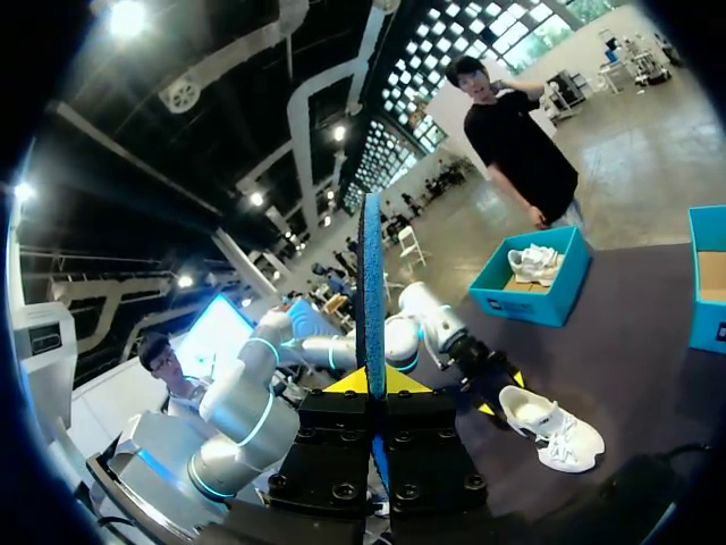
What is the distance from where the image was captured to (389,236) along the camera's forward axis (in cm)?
765.5

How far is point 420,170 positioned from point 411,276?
4.427 m

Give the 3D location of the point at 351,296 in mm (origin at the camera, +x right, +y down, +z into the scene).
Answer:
(-449, 284, 3822)

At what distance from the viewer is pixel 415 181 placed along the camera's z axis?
746.9 centimetres

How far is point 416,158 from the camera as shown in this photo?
7125mm

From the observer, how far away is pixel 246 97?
3505 millimetres

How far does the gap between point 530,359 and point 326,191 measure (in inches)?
329.00

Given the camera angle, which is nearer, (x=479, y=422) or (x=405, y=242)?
(x=479, y=422)

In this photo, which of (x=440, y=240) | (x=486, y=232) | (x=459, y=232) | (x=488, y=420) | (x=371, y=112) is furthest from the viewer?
(x=371, y=112)

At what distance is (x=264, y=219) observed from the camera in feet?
23.898

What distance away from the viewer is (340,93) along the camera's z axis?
5315mm

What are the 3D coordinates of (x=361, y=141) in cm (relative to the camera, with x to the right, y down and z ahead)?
(-63.3, -491.8, 751.0)

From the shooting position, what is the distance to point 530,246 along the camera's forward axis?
787 millimetres

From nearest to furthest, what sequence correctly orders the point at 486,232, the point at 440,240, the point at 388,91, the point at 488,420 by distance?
the point at 488,420 < the point at 486,232 < the point at 440,240 < the point at 388,91

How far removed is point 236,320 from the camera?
1760mm

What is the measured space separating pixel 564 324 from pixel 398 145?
26.301 ft

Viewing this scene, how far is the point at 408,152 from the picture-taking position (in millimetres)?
7118

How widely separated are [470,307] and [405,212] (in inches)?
286.06

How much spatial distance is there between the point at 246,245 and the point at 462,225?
669.0cm

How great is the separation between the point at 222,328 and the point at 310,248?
624.4 centimetres

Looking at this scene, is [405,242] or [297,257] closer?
[405,242]

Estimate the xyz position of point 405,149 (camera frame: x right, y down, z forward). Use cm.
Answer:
(88.0, -431.3, 707.9)

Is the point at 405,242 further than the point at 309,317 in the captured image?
Yes
